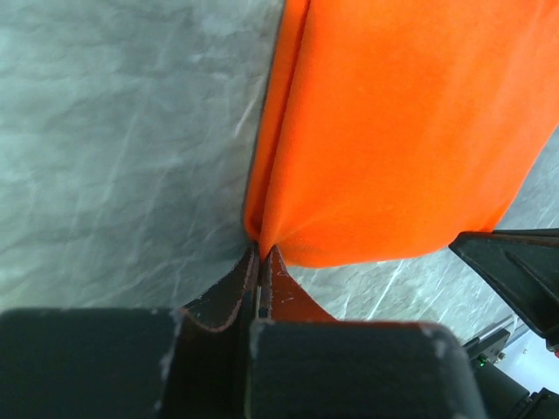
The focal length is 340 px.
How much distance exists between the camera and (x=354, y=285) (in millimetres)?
213

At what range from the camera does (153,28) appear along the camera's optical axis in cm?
9.7

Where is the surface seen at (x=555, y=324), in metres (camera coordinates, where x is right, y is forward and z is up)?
(0.172, 0.210, -0.070)

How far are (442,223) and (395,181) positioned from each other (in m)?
0.066

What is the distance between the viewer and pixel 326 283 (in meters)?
0.195

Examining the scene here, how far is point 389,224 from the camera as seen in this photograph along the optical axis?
7.55 inches

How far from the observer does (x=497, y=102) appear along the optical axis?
19.6 centimetres

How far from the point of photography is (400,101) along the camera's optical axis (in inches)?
6.13

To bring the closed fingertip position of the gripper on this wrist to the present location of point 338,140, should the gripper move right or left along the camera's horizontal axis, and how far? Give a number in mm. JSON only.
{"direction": "right", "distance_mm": 32}

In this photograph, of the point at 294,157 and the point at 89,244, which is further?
the point at 294,157

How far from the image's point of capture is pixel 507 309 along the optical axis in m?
0.455

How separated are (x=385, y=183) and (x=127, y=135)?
0.124m

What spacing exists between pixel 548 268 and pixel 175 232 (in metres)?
0.225

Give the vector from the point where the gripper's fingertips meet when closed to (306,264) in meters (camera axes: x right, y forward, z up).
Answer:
(0.020, 0.021, -0.008)

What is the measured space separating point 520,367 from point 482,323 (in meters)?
0.360

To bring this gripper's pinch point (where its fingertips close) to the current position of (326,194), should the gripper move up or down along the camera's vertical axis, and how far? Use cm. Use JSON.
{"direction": "up", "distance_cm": 2.6}

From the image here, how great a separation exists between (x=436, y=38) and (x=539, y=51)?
0.096m

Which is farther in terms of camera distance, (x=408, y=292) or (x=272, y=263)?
(x=408, y=292)

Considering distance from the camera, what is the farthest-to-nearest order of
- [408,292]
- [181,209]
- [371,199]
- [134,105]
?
[408,292] > [371,199] > [181,209] > [134,105]

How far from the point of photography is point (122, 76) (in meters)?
0.098

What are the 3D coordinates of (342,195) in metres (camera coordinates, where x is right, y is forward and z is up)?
(0.031, 0.162, 0.007)

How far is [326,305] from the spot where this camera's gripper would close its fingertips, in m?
0.077

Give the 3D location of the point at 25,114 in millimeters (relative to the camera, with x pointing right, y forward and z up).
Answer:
(-66, 89, 26)

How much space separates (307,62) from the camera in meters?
0.123

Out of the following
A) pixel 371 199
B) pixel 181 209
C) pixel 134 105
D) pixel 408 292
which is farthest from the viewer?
pixel 408 292

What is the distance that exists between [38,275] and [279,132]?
0.312ft

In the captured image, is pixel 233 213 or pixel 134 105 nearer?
pixel 134 105
